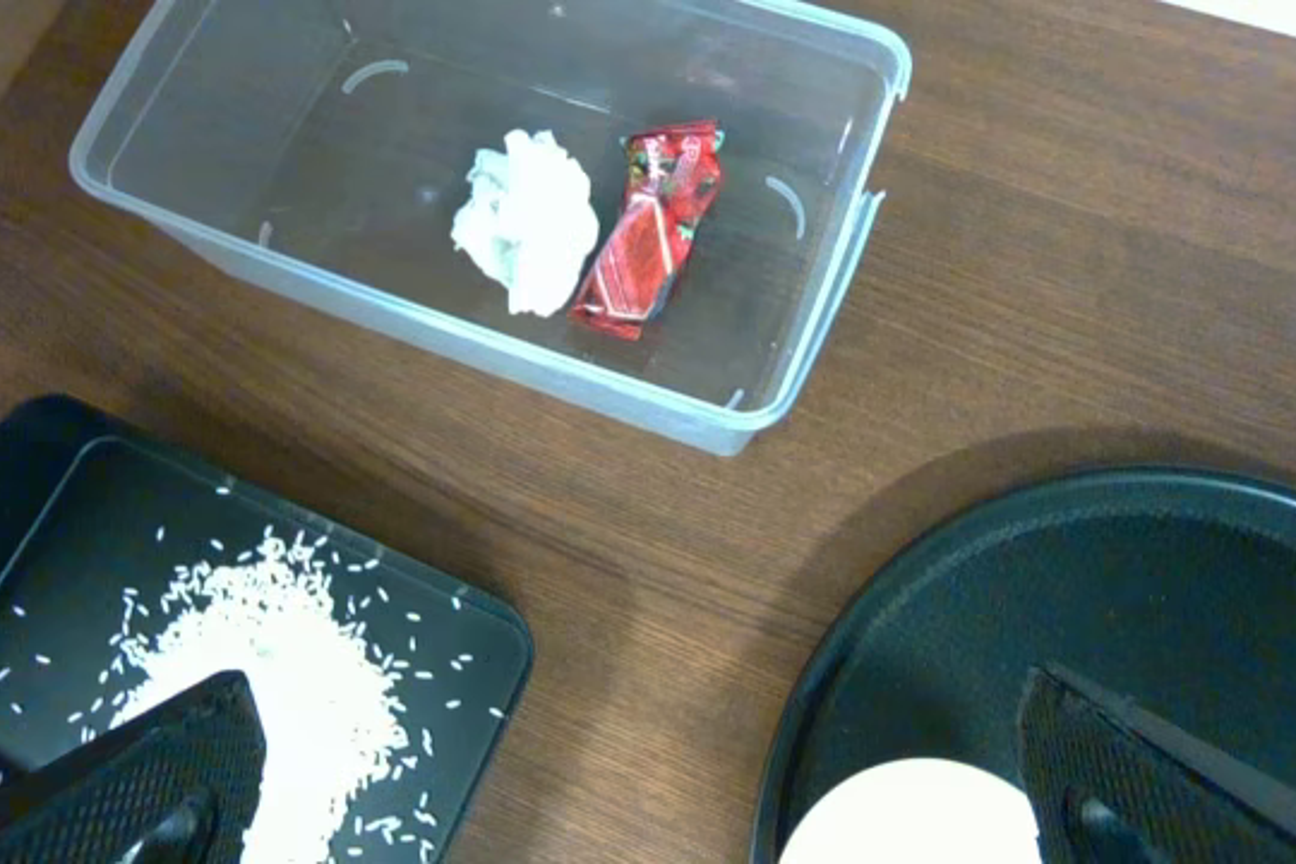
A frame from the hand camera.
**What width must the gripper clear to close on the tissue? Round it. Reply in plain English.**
Approximately 7cm.

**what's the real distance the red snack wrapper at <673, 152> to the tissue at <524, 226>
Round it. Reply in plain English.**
roughly 9cm

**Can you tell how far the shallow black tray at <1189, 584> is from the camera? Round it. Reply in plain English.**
Its depth is about 35cm.

